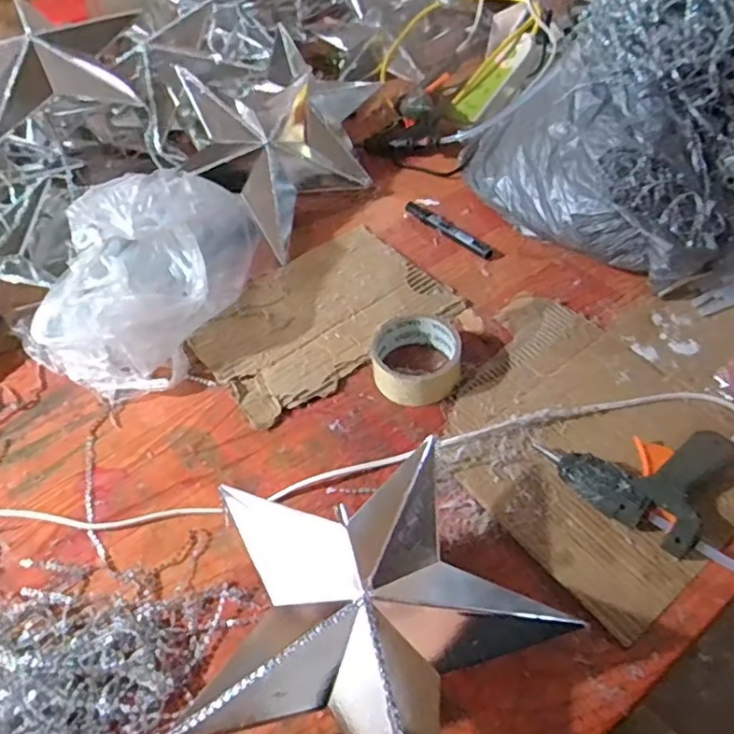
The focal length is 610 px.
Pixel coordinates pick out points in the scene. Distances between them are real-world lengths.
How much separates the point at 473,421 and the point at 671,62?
40.3cm

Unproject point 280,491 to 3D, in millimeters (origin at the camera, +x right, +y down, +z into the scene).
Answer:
(-76, 110, 537)

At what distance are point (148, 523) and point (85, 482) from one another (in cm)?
8.1

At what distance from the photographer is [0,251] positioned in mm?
662

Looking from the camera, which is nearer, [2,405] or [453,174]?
[2,405]

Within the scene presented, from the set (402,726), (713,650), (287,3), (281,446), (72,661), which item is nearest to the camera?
(402,726)

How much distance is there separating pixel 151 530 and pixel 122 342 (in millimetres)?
177

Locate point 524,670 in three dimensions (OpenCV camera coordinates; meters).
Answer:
(0.112, 0.216, 0.436)

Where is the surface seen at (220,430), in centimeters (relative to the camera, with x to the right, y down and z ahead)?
(-13.9, 6.0, 58.1)

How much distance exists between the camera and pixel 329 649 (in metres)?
0.363

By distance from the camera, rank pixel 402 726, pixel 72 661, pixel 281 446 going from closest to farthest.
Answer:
pixel 402 726
pixel 72 661
pixel 281 446

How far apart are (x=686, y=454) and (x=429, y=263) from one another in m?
0.348

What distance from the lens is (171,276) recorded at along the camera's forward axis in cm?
64.1

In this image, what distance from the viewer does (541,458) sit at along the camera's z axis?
1.738ft

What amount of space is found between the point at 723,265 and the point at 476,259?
261mm

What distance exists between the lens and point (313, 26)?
1.077 meters

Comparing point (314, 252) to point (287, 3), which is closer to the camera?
point (314, 252)

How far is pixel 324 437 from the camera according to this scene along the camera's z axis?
56.9 centimetres

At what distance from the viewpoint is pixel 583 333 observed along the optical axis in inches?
24.39

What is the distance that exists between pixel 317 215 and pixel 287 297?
0.540ft

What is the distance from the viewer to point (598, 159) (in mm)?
610

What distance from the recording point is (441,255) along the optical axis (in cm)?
72.1

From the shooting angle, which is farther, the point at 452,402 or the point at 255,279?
the point at 255,279
